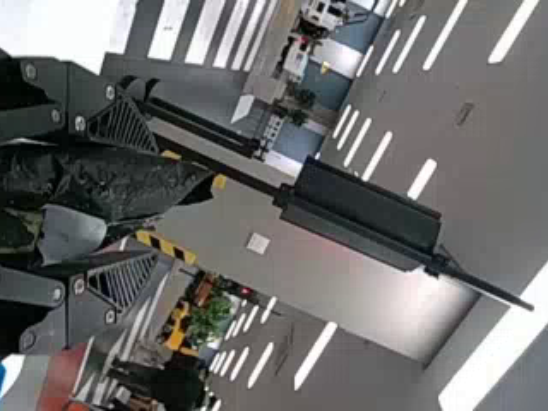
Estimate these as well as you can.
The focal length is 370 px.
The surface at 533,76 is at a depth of 297 cm.
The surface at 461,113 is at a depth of 394 cm.
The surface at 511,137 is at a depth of 290 cm.
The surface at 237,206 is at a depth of 241 cm.
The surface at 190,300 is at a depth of 879 cm.
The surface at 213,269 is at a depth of 256 cm.
